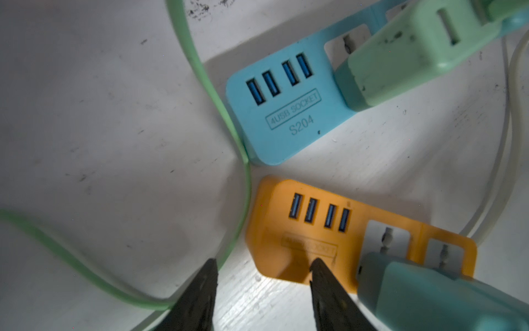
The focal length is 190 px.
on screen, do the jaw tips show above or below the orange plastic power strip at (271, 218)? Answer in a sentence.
In the camera image, the jaw tips are below the orange plastic power strip at (271, 218).
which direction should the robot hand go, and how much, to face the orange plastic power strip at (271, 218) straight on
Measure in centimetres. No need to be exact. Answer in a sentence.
Relative to where the gripper currently aims, the orange plastic power strip at (271, 218) lies 0 centimetres to the right and 2 centimetres up.
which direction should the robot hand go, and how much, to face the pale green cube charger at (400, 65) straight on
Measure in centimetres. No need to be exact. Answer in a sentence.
Relative to where the gripper currently aims, the pale green cube charger at (400, 65) lies 5 centimetres to the right and 9 centimetres up.
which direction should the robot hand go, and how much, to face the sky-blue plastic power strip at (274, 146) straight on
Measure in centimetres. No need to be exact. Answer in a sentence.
Relative to where the gripper currently aims, the sky-blue plastic power strip at (274, 146) lies 1 centimetre to the right and 5 centimetres up.
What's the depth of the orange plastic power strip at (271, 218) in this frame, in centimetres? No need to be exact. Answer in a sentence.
The orange plastic power strip at (271, 218) appears at a camera distance of 10 centimetres.
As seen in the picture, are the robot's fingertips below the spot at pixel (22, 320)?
No.
